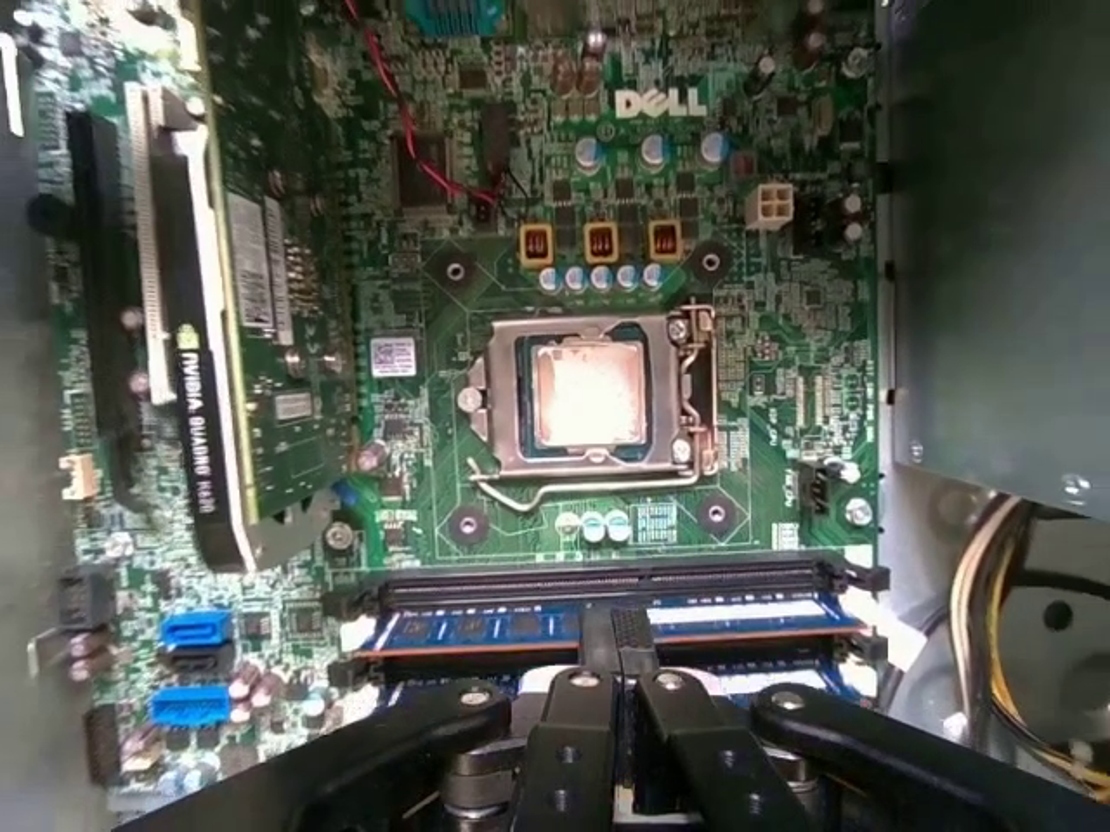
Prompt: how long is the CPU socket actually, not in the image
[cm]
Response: 7.3

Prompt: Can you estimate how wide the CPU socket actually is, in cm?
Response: 5.1

